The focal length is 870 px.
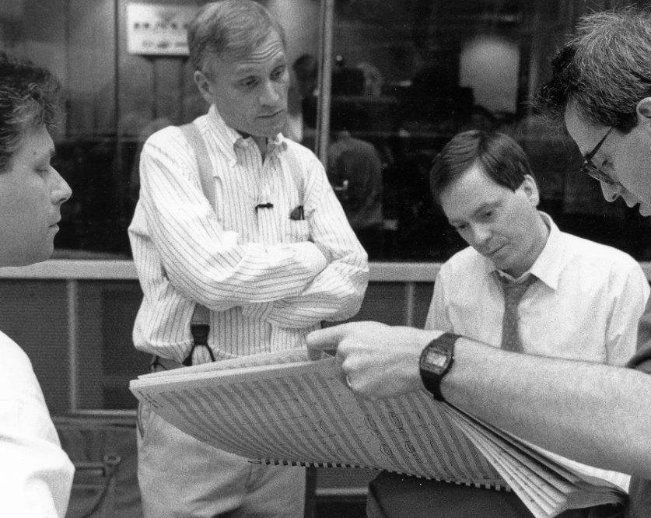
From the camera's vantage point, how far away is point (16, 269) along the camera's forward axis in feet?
10.2

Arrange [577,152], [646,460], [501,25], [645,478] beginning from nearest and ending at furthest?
[646,460] < [645,478] < [577,152] < [501,25]

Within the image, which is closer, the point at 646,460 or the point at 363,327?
the point at 646,460

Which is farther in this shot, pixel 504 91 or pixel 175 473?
pixel 504 91

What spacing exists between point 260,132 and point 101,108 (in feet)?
4.28

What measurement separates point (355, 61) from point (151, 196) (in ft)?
4.39

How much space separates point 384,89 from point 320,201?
1.04 meters

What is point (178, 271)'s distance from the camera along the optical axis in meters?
1.93

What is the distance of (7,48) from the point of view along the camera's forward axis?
3142 millimetres

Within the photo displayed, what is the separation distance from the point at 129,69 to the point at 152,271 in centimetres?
138

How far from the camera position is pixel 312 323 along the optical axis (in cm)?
206

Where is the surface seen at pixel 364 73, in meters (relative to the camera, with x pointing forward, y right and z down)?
(3.11, 0.14, -0.66)

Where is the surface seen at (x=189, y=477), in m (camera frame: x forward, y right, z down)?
(2.04, -0.32, 0.51)

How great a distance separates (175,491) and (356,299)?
618 millimetres

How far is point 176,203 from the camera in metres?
1.95

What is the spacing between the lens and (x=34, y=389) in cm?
102

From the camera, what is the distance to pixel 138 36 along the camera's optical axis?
3178 millimetres

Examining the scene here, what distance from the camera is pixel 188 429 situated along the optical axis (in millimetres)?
1391

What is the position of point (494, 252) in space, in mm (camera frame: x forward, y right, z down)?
(2023, 392, -15)

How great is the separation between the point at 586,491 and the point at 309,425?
40cm

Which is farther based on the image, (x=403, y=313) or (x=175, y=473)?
(x=403, y=313)

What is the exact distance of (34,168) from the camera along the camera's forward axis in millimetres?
1199

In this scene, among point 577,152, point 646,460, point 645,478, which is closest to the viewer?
point 646,460
